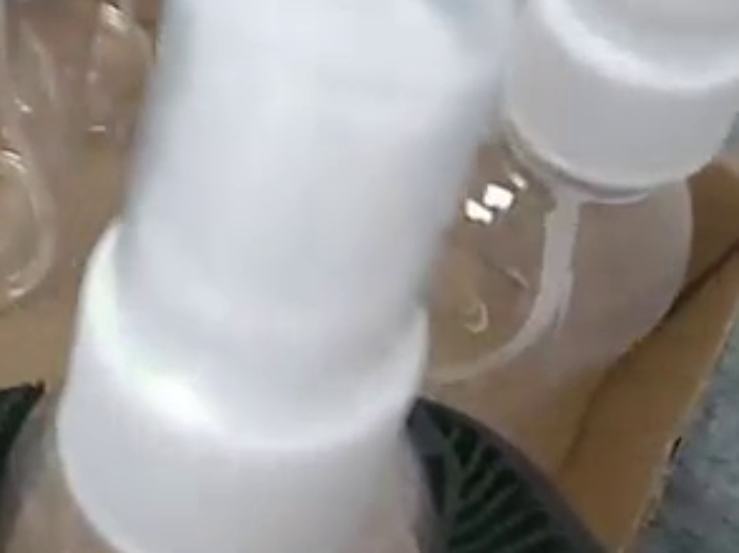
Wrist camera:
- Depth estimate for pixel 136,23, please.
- approx. 24.0cm
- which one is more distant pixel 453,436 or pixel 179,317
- pixel 453,436
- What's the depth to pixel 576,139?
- approx. 11.6cm
